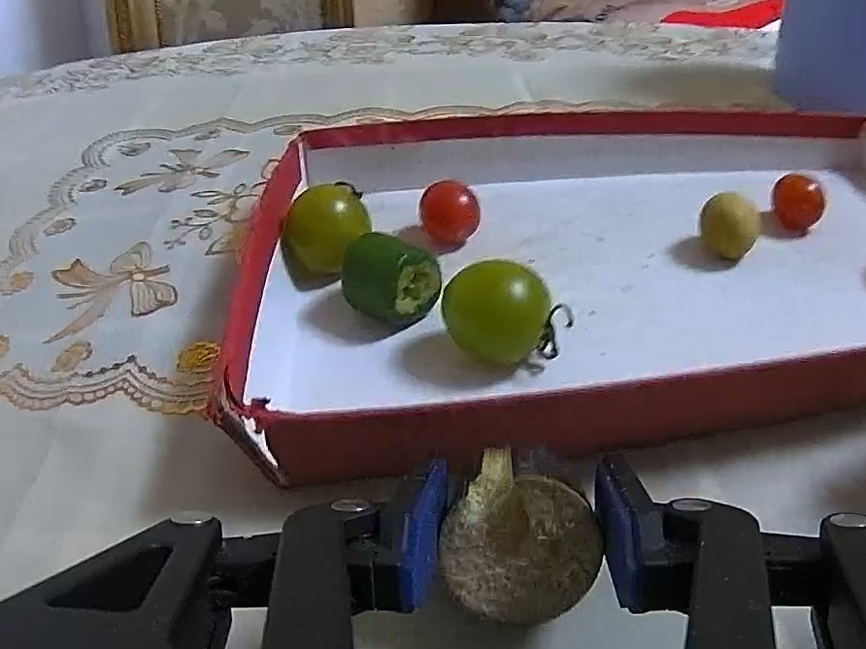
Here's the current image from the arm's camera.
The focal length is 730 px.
Which half of the photo could you skip when looking for the yellowish round fruit at (729,222), right or left? left
If I stand where the camera is, which way do I move my hand to go from the red cherry tomato at (449,209) to the yellowish round fruit at (729,222), left or right? right
